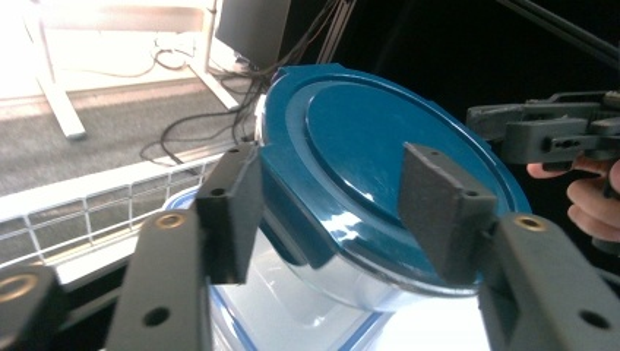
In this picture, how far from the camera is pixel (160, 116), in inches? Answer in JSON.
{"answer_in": 62.6}
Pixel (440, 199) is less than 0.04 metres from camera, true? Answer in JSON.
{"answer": false}
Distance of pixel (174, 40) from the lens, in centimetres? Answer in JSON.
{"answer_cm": 200.6}
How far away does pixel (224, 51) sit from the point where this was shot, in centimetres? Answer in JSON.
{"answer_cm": 226.1}
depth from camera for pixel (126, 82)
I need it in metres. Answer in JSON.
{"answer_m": 1.671}
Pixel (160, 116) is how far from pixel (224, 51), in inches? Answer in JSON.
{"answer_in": 35.5}
